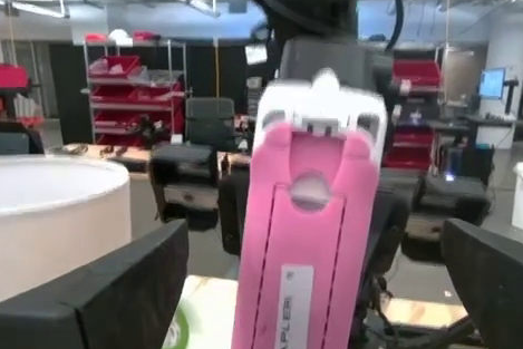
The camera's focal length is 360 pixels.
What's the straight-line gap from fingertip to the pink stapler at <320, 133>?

3.2 centimeters.

